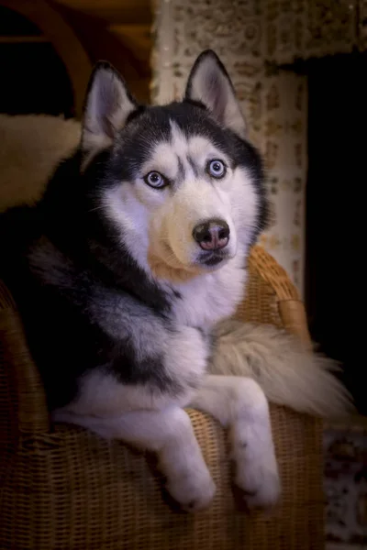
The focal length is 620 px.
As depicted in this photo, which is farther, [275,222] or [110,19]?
[110,19]

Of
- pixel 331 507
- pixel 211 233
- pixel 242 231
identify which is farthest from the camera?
pixel 331 507

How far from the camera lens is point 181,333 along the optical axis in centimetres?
113

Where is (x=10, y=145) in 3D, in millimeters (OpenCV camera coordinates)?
(-433, -325, 1540)

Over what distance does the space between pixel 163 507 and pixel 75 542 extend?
0.16 meters

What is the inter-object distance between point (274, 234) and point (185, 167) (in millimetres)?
1018

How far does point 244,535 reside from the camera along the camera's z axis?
3.81 ft

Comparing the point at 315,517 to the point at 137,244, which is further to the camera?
the point at 315,517

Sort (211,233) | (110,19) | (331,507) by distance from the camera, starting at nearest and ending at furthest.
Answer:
(211,233)
(331,507)
(110,19)

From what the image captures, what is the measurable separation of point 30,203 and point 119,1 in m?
1.19

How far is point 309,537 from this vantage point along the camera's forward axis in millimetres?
1281

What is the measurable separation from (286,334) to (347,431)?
2.20 ft

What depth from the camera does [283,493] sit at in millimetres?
1200

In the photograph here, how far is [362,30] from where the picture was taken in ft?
6.07

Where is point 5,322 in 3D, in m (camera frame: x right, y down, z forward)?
(-0.28, 0.07, 0.96)

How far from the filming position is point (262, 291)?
1.51m

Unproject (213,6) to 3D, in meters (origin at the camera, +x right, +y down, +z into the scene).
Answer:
(0.10, -0.86, 1.97)

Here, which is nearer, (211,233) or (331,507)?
(211,233)

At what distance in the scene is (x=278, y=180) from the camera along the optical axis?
2029mm

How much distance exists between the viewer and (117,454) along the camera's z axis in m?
1.02

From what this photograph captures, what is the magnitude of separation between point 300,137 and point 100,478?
139 centimetres

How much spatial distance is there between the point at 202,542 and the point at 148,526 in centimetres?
12

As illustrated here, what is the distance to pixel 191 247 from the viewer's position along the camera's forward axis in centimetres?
100
